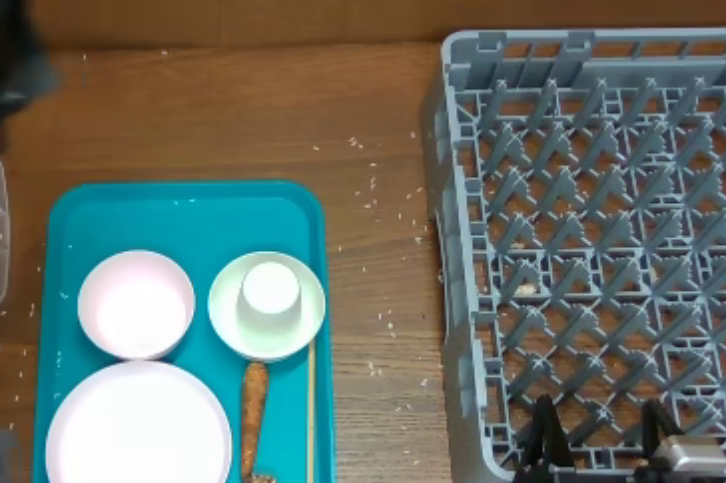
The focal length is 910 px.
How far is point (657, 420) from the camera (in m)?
0.742
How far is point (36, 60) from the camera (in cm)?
66.8
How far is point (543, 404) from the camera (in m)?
0.730
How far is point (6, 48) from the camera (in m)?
0.527
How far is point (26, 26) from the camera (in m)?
0.662
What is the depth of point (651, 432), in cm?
75.1
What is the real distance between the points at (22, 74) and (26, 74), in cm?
0.3
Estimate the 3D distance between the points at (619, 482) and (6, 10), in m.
0.569
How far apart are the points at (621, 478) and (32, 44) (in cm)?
54.3
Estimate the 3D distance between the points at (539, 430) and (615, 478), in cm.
7.4
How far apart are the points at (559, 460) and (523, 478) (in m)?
0.045
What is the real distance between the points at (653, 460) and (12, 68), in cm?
57.9
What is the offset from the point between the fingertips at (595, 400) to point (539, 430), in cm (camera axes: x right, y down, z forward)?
-4.9, 2.4, -1.0
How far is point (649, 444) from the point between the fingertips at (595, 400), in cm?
5.9
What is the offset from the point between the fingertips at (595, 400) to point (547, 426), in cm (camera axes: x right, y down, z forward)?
-5.1, 1.9, -3.6
